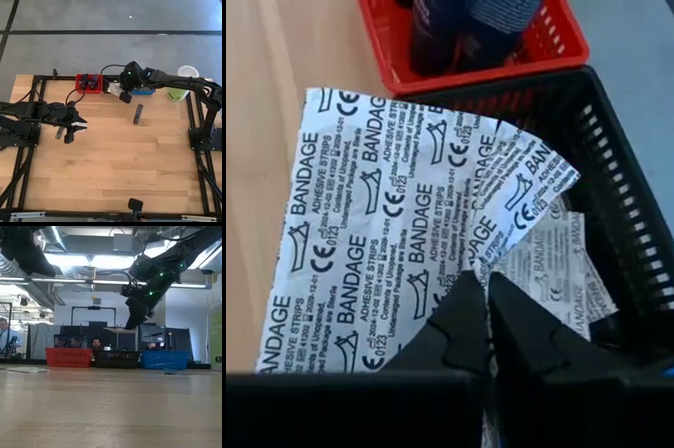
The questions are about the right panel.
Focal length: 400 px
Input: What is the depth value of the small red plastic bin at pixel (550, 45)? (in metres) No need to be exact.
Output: 0.24 m
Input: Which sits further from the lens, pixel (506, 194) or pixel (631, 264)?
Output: pixel (631, 264)
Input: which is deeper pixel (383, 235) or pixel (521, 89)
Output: pixel (521, 89)
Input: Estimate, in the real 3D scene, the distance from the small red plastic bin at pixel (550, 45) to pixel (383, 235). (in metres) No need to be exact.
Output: 0.18 m
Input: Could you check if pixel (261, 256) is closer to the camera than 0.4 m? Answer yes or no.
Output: yes
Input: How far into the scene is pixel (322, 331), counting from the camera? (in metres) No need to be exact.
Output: 0.10 m
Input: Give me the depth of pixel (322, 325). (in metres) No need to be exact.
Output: 0.10 m
